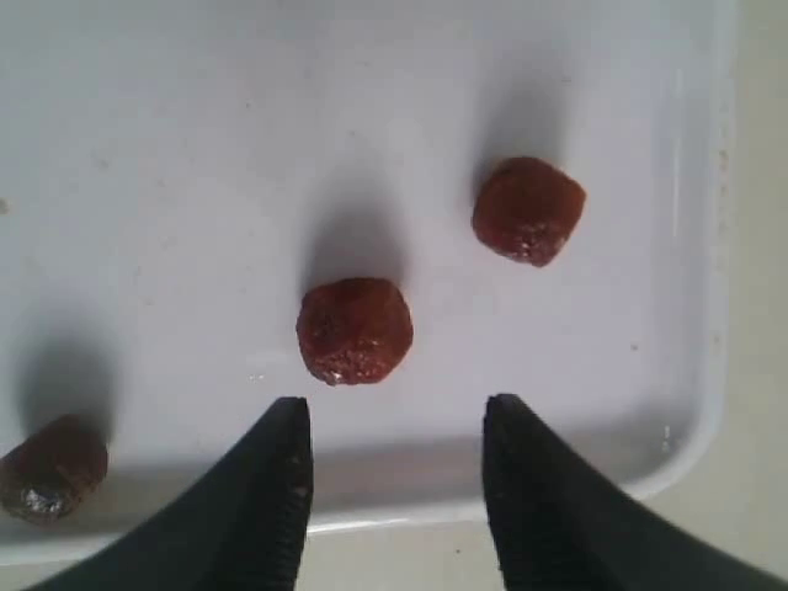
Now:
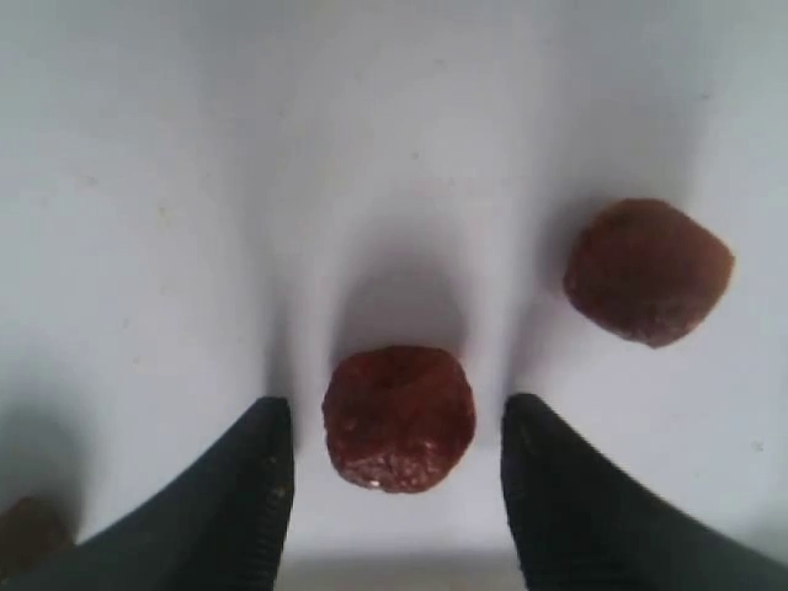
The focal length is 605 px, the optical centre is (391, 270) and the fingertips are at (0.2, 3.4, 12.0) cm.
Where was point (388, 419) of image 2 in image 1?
[345, 326]
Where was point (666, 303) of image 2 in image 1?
[540, 230]
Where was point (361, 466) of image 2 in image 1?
[326, 361]
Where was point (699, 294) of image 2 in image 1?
[562, 222]
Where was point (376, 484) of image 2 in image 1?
[339, 377]
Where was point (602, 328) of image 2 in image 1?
[498, 253]
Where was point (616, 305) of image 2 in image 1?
[506, 235]
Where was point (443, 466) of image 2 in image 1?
[389, 361]
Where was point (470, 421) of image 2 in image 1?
[409, 331]
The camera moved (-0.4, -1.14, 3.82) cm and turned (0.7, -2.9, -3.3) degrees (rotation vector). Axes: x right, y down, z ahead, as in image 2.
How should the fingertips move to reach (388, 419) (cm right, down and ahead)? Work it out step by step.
Same point in image 1: (345, 326)
Lens distortion: small
Corrected for the turn = (345, 326) rotated by (-0.7, 2.9, 3.3) degrees = (372, 331)
Parallax in y = 331 − 419 = -88 px
Pixels from centre = 331 − 270 = 61 px
Depth = (focal length × move down − pixels from centre × move ahead) / parallax = (605 × (-1.14) − 61 × 3.82) / (-88) = (-689.7 − 233.02) / (-88) = -922.72 / (-88) = 10.5 cm
Right of the camera = (x − centre x) × depth / focal length = (388 − 391) × 10.5 / 605 = -0.1 cm
Down from the camera = (y − centre y) × depth / focal length = (419 − 270) × 10.5 / 605 = 2.6 cm
Offset = (right, down, depth) − fingertips = (-0.1, 2.6, 10.5) − (0.2, 3.4, 12.0) = (-0.3, -0.8, -1.5) cm
Between the fingers? maybe
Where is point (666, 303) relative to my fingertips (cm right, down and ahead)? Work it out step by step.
Same point in image 1: (540, 230)
Lens distortion: small
Corrected for the turn = (540, 230) rotated by (-0.7, 2.9, 3.3) degrees = (575, 247)
Parallax in x = 575 − 666 = -91 px
Pixels from centre = 575 − 391 = 184 px
Depth = (focal length × move right − pixels from centre × move ahead) / parallax = (605 × (-0.4) − 184 × 3.82) / (-91) = (-242 − 702.88) / (-91) = -944.88 / (-91) = 10.4 cm
Right of the camera = (x − centre x) × depth / focal length = (666 − 391) × 10.4 / 605 = 4.7 cm
Down from the camera = (y − centre y) × depth / focal length = (303 − 270) × 10.4 / 605 = 0.6 cm
Offset = (right, down, depth) − fingertips = (4.7, 0.6, 10.4) − (0.2, 3.4, 12.0) = (4.5, -2.8, -1.6) cm
Between the fingers? no
